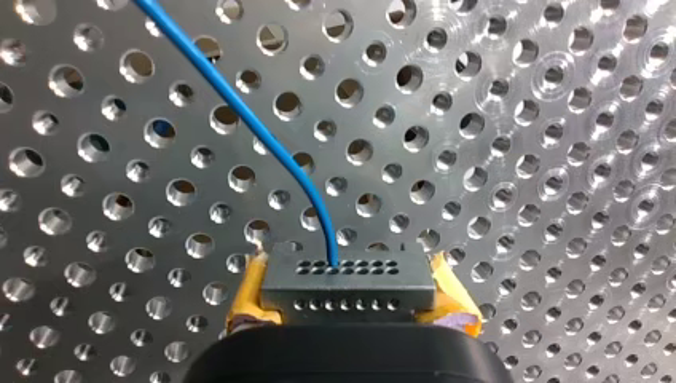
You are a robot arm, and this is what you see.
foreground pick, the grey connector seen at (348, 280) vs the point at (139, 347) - The grey connector seen at (348, 280)
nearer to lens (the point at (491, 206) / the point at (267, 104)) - The point at (267, 104)
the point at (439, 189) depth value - 17.3 cm
